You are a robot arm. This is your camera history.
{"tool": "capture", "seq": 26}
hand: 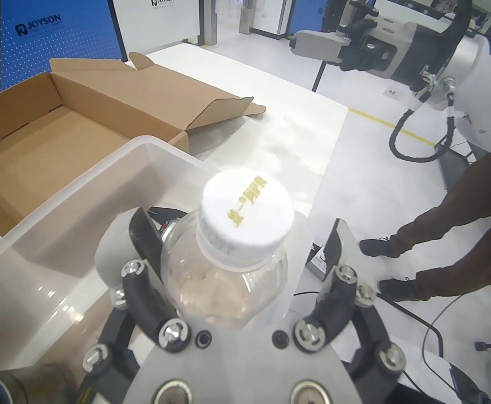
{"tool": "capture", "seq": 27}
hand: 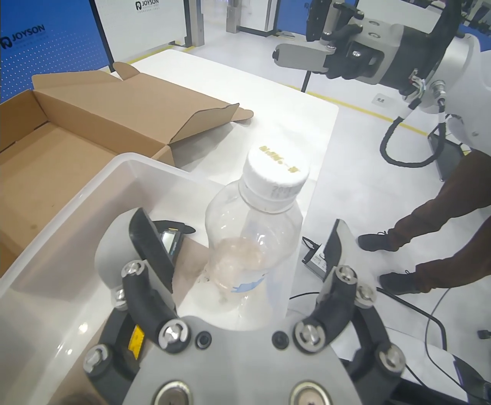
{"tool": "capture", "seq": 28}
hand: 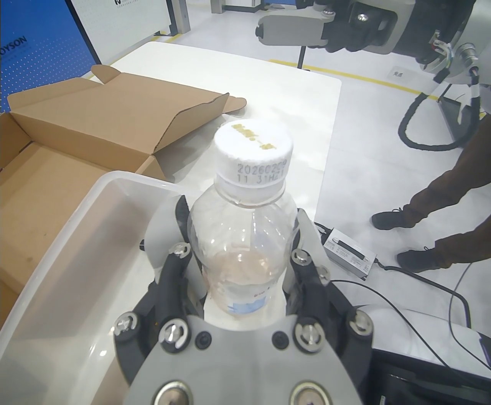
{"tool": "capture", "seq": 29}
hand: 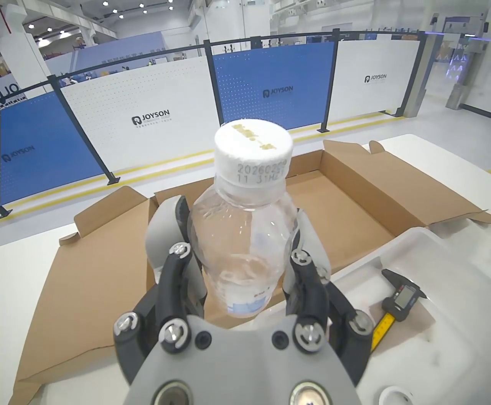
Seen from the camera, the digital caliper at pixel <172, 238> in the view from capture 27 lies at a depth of 0.228 m.
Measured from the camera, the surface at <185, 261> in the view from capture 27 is 0.230 m away.
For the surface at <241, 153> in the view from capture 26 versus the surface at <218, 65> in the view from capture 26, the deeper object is the surface at <218, 65> in the view from capture 26.
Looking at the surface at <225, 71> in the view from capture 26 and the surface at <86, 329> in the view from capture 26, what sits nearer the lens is the surface at <86, 329> in the view from capture 26.
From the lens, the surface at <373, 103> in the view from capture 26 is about 2.339 m away.
